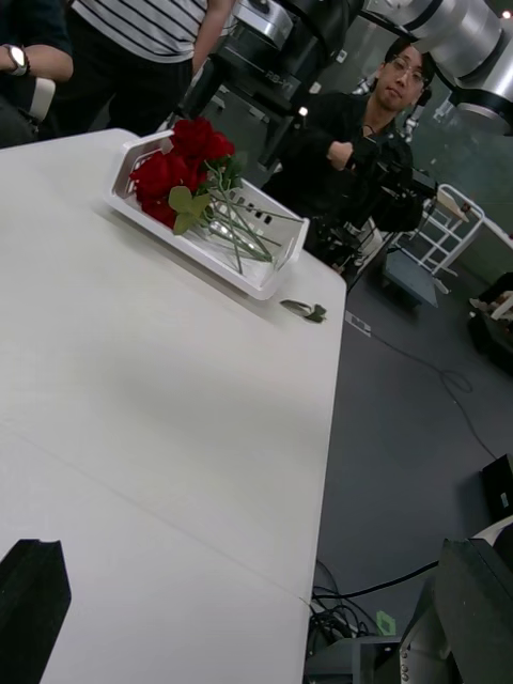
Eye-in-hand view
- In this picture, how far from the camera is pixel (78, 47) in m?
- 1.48 meters.
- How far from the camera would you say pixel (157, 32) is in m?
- 1.49 meters.
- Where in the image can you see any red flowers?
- (177, 171)
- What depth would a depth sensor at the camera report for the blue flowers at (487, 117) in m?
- Not found.
